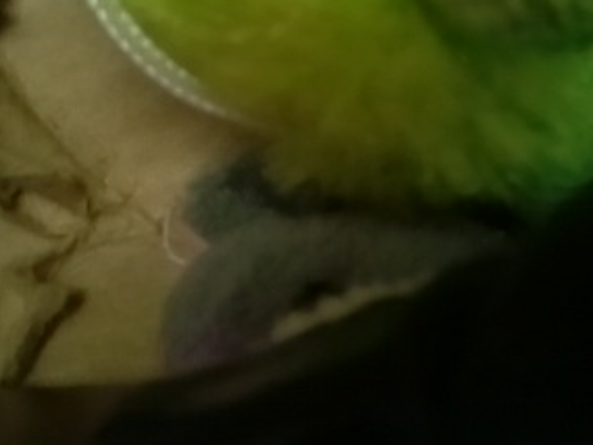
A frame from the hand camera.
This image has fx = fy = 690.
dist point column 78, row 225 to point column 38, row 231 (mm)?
Just about 3 mm.

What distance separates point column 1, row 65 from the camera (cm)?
4.7 cm, roughly.

